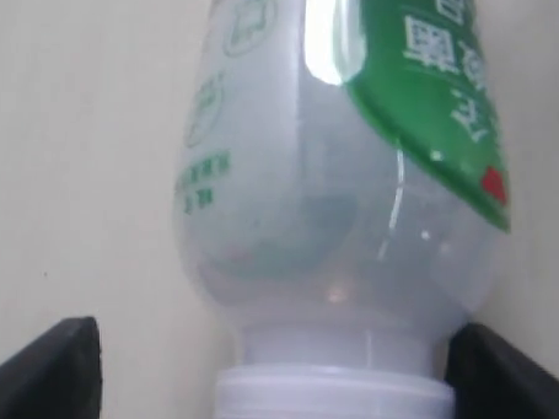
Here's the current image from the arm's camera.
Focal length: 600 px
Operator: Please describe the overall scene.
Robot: A translucent, whitish bottle with green printing and a green label area lies on a plain, pale surface, with its pale cap toward the bottom of the view. Dark gripper tips appear at the lower left and lower right edges, on either side of the cap. The image is somewhat blurry, and bright reflections are visible on the bottle.
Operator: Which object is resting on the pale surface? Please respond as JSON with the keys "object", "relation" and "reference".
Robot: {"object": "bottle", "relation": "on", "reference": "pale surface"}
Operator: How far back from the lens is the bottle at pixel (289, 218)?
Robot: roughly 9.2 cm
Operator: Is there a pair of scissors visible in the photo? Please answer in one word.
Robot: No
